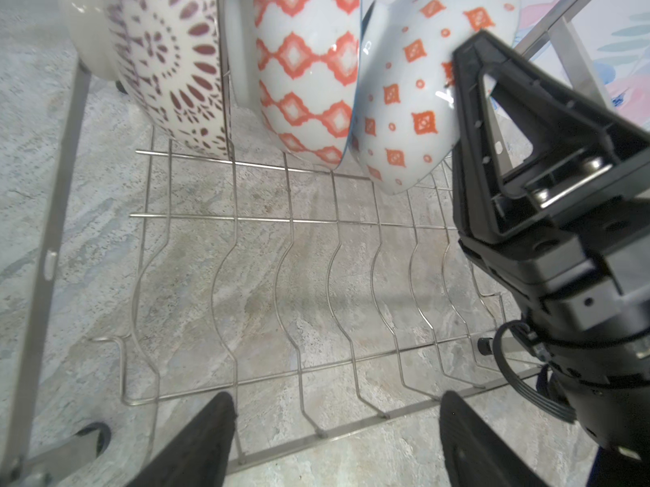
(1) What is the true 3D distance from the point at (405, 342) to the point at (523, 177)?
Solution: Best guess: 16.2 centimeters.
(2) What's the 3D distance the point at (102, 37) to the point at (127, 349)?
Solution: About 15.0 centimeters, straight-line.
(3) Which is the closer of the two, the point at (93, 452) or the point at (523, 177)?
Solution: Going with the point at (523, 177).
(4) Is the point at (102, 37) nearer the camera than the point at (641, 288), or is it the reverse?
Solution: the point at (641, 288)
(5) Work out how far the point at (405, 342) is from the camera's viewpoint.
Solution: I'd estimate 23.7 centimeters.
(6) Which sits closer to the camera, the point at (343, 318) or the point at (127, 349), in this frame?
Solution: The point at (127, 349) sits closer.
